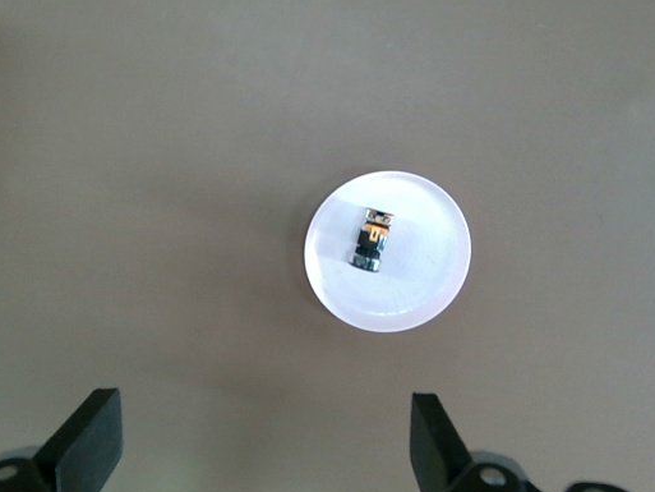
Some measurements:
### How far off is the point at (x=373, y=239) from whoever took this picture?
Maybe 0.529 m.

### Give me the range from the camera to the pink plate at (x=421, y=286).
Somewhere near 0.582 m.

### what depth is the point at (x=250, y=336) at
0.595 m, roughly.

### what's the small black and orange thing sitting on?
It's sitting on a round, pale plate.

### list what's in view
pale round plate, small black and orange object, black gripper fingers, grey-brown surface

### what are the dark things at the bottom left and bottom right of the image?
They're the black fingers of the gripper.

